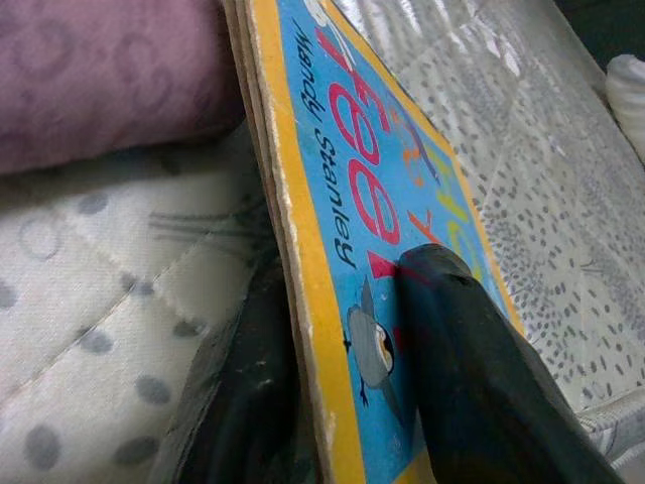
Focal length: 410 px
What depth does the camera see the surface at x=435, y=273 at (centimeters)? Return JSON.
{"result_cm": 8.2}
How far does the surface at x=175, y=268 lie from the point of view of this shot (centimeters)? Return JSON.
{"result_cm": 9.2}
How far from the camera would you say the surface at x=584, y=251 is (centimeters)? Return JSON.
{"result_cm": 27.7}
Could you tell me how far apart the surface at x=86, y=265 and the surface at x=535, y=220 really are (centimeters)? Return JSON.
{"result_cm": 25.0}
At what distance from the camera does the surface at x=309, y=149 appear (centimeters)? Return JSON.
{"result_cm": 8.4}
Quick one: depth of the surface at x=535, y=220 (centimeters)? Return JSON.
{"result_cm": 25.5}
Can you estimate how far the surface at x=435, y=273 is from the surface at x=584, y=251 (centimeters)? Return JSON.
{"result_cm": 24.9}
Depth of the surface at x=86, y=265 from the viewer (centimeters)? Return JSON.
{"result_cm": 8.2}
